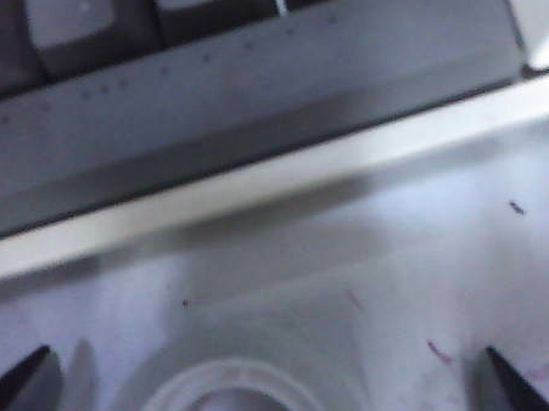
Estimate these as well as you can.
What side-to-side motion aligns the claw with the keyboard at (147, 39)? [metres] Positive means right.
-0.017
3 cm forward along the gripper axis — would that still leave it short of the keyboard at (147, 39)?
no
